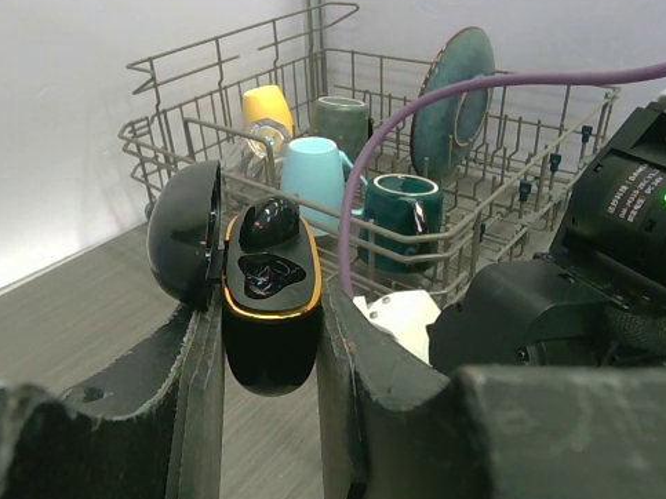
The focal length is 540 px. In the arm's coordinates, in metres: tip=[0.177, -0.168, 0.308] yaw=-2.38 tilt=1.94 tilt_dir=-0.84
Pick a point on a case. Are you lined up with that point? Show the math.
Case: pixel (272, 332)
Where the gripper would land if lowered straight down: (271, 291)
Gap right in the picture ~ 0.002 m
Gap up in the picture ~ -0.032 m
Picture right, in the arm's axes = (cos(yaw), sin(yaw)) = (cos(-2.38), sin(-2.38)) = (-0.724, -0.690)
Picture up, in the arm's axes = (-sin(yaw), cos(yaw)) = (0.690, -0.724)
Move = gap right * picture right + gap up * picture up = 0.002 * (-0.724, -0.690) + (-0.032) * (0.690, -0.724) = (-0.024, 0.022) m
New position = tip + move = (0.177, -0.168) + (-0.024, 0.022) = (0.153, -0.146) m
Length of the move = sqrt((-0.024)**2 + 0.022**2) = 0.033 m
Lined up (within 0.02 m)? 0.033 >= 0.02, so no
